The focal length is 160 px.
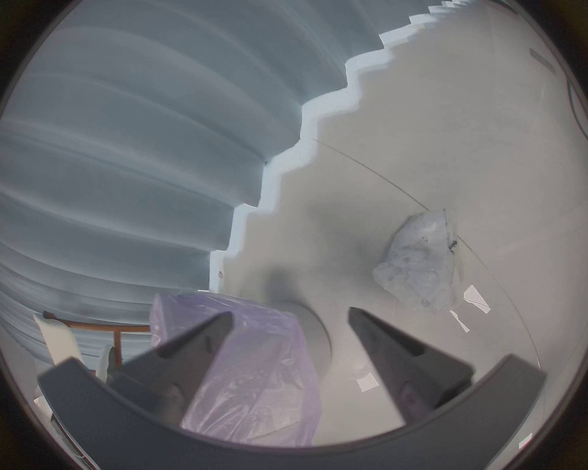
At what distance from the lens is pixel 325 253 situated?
290mm

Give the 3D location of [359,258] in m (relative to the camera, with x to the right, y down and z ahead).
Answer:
(0.108, 0.038, 0.248)

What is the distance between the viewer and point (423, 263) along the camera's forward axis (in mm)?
144

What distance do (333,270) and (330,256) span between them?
0.026 metres

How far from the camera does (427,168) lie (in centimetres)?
19.1

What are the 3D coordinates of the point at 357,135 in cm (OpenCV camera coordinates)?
(13.5, -21.1, 28.6)

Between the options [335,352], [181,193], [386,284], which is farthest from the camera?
[181,193]

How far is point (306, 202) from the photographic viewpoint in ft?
1.123

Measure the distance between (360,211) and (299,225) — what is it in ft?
0.436

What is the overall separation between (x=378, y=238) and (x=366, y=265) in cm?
4.7

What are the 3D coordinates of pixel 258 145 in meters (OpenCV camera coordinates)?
(-0.090, -0.235, 0.376)

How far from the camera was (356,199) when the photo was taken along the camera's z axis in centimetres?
27.0

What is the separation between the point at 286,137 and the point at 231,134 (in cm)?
13.7

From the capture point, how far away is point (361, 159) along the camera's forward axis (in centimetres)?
27.5

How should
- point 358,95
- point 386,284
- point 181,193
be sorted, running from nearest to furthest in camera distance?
point 386,284, point 358,95, point 181,193

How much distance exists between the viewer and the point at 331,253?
0.926ft

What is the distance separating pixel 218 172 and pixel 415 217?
0.385 metres

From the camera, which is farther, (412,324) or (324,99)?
(324,99)

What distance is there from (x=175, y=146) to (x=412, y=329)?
51.6cm

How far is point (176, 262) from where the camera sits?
47.3cm

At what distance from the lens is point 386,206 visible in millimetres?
234

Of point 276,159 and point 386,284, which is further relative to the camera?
point 276,159

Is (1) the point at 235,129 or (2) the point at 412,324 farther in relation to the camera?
(1) the point at 235,129
